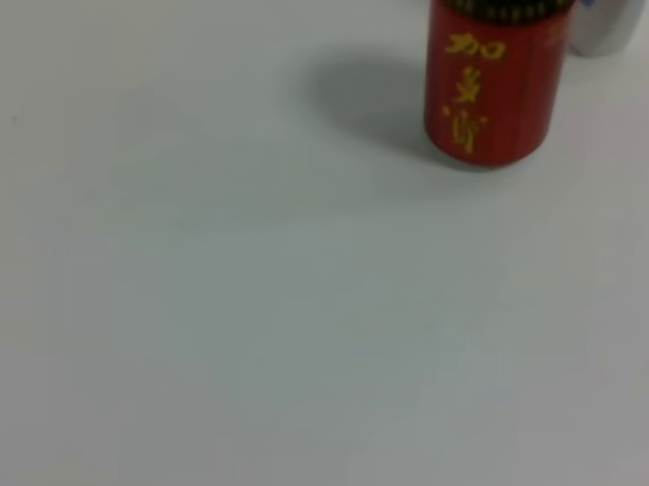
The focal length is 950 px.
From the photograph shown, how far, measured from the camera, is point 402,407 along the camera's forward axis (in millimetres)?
401

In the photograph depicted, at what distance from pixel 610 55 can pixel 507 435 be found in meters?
0.245

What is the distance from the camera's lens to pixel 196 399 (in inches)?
15.98

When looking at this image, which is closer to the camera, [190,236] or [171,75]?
[190,236]

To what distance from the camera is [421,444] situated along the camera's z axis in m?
0.390

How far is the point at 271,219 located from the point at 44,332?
118 mm

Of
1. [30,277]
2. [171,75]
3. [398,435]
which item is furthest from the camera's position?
[171,75]

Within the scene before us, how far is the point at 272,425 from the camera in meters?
0.397

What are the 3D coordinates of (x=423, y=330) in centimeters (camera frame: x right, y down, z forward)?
(4.4, 3.9, 42.4)

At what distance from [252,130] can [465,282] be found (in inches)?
5.74

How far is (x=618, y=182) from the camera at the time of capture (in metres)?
0.476

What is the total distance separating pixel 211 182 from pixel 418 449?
17.7cm

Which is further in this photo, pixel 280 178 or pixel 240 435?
pixel 280 178

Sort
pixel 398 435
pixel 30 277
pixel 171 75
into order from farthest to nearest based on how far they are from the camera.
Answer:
pixel 171 75
pixel 30 277
pixel 398 435

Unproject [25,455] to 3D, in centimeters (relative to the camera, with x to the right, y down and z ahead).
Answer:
(-12.2, 8.7, 39.2)

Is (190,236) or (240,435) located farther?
(190,236)

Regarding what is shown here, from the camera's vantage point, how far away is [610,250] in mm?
448

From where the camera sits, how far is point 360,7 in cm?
56.9

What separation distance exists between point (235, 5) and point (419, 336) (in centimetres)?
25.8

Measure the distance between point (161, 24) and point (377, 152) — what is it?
0.165 m

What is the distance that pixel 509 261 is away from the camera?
44.7cm

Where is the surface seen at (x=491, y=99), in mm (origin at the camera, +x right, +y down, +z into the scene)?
(78, -67, 446)

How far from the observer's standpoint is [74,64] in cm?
54.3
